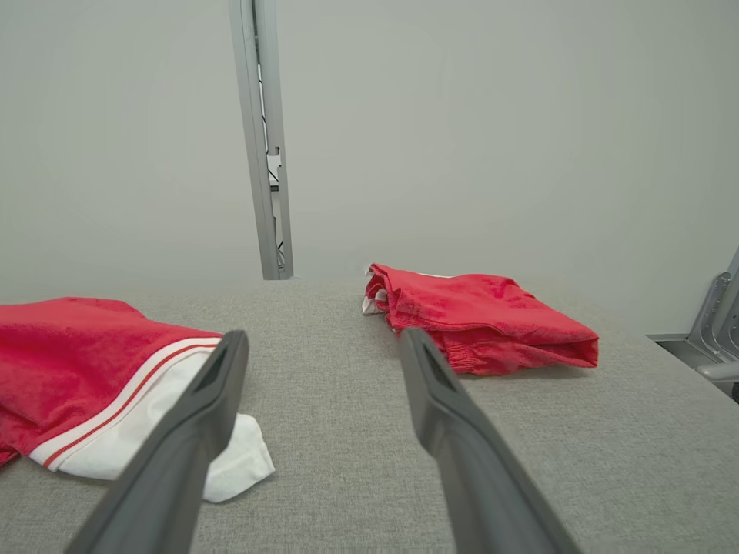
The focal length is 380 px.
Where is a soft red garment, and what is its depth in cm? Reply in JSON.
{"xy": [499, 333], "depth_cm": 29.1}
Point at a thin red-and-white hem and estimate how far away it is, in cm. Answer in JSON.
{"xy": [58, 448], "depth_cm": 22.1}
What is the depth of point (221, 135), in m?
0.706
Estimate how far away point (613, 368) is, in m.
0.322
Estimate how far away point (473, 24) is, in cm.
63.1
